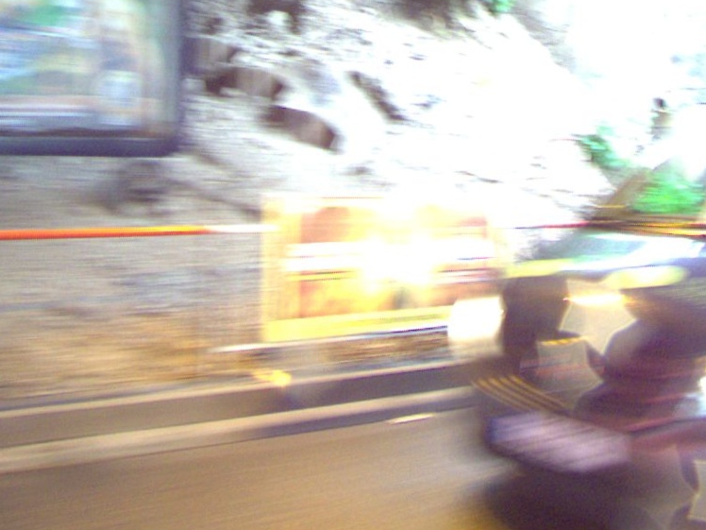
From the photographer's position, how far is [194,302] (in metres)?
6.78

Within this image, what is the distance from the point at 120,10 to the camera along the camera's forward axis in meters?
7.84

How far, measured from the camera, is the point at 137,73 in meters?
7.87

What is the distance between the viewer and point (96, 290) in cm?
687

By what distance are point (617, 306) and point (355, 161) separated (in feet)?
17.9

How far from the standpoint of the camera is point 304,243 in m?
5.95

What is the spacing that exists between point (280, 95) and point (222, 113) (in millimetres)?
679

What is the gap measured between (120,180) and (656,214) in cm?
496

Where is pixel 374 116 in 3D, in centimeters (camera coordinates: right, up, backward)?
(22, 155, -1001)

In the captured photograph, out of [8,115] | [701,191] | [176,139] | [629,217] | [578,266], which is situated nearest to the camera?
[578,266]

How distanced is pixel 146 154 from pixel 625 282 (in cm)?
536

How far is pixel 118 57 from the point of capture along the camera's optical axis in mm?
7915

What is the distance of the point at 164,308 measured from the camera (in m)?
6.66

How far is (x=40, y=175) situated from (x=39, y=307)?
102 inches

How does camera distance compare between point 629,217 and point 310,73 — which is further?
point 310,73

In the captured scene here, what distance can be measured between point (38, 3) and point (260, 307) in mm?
3617

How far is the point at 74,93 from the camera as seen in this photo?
26.5 feet

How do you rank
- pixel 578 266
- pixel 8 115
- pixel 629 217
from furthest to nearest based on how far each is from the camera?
pixel 8 115
pixel 629 217
pixel 578 266

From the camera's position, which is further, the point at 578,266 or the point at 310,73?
the point at 310,73

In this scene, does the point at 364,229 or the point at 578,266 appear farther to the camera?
the point at 364,229

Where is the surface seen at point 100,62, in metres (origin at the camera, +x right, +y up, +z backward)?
(-2.23, 1.70, -7.98)

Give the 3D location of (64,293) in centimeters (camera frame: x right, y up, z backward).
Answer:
(-206, -19, -662)

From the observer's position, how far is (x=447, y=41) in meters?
11.8
